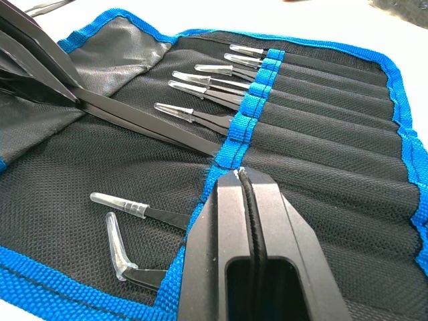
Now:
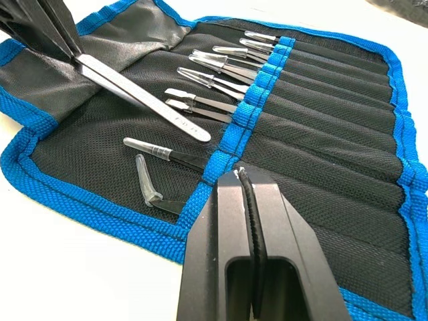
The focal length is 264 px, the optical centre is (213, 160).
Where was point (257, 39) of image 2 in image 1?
[243, 53]
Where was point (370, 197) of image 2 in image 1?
[378, 245]
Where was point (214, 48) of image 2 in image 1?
[196, 67]
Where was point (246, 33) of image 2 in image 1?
[231, 46]
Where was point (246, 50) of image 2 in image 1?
[231, 67]
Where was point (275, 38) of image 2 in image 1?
[262, 51]
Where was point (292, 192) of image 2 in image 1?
hidden
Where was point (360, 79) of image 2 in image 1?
[358, 93]
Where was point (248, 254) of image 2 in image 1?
on the gripper
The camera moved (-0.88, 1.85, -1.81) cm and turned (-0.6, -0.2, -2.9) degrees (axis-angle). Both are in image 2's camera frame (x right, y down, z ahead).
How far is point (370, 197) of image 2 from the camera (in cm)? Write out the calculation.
In image 1: (378, 245)
Lens distortion: small
With the camera's turn undone = (378, 245) rotated by (0.6, 0.2, 2.9) degrees = (374, 250)
Parallax in y = 250 - 197 = 53 px
Pixels from centre = 250 - 160 = 90 px
Depth = (focal length * move down - pixels from centre * move ahead) / parallax = (264 * 1.85 - 90 * (-1.81)) / 53 = (488.4 - (-162.9)) / 53 = 651.3 / 53 = 12.3 cm
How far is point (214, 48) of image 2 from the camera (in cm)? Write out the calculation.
In image 1: (196, 67)
Lens distortion: small
With the camera's turn undone = (196, 67) rotated by (0.6, 0.2, 2.9) degrees = (202, 63)
Parallax in y = 63 - 48 = 15 px
Pixels from centre = 63 - 160 = -97 px
Depth = (focal length * move down - pixels from centre * move ahead) / parallax = (264 * 1.85 - (-97) * (-1.81)) / 15 = (488.4 - 175.57) / 15 = 312.83 / 15 = 20.9 cm
